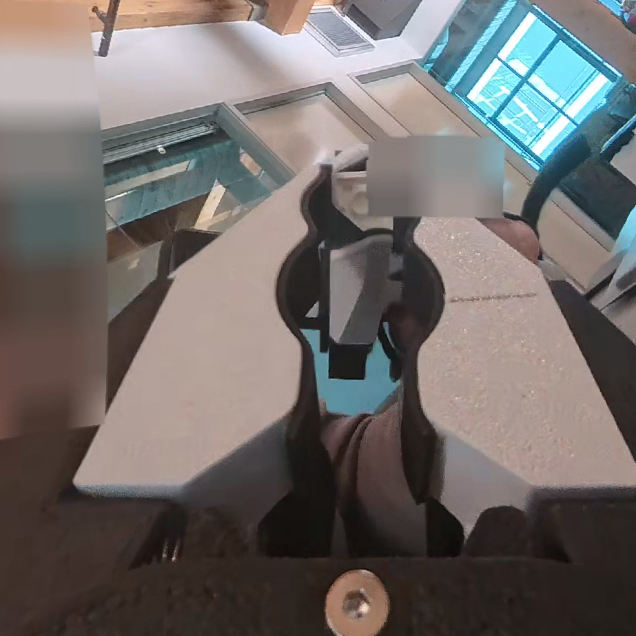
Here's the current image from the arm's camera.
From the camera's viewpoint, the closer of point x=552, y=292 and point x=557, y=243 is point x=552, y=292.
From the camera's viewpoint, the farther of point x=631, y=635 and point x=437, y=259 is point x=437, y=259.
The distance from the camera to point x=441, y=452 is 7 centimetres.
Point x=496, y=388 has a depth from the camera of 8 centimetres.
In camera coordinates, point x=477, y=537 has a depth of 6 centimetres.
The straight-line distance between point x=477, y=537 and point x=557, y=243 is 408 centimetres.
